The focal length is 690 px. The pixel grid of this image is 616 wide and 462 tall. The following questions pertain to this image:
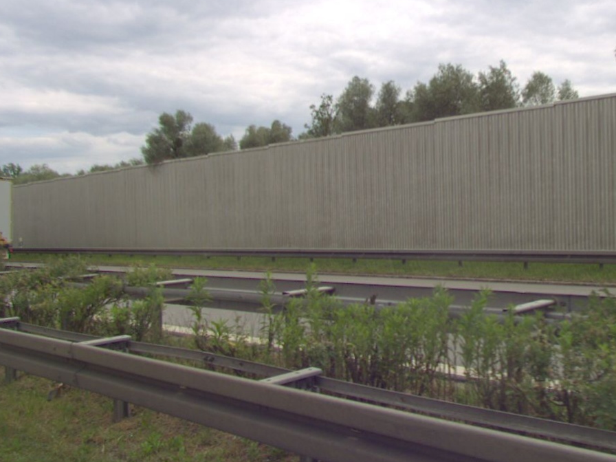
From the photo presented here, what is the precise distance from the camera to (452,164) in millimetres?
20145

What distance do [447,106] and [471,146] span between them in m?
39.7

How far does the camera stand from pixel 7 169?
29.9 metres

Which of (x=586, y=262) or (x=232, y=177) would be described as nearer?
(x=586, y=262)

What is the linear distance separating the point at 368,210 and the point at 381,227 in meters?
0.81

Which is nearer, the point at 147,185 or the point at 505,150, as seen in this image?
the point at 505,150

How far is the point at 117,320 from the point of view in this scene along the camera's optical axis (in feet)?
33.0

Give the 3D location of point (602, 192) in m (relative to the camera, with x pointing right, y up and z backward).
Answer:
(7.49, 0.95, -16.77)

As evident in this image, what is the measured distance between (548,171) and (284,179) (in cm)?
1083

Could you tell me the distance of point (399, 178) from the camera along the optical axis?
21704 mm

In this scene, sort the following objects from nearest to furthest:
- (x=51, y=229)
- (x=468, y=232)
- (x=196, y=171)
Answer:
(x=468, y=232) < (x=196, y=171) < (x=51, y=229)

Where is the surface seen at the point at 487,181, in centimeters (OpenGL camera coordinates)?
(516, 138, -1931)

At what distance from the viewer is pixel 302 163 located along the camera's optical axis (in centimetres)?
2505

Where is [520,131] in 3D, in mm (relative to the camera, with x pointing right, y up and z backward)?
(5864, 2663, -18410)

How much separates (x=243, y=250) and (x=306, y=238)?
12.5ft

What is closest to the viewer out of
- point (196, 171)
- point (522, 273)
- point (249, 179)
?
point (522, 273)

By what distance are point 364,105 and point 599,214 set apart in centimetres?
5917

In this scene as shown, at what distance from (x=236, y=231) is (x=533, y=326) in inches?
993

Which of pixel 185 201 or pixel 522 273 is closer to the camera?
pixel 522 273

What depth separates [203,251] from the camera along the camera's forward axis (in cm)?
2994

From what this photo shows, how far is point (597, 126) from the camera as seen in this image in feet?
55.1

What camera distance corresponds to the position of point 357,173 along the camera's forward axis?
75.7 feet

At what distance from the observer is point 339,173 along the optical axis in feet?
77.7
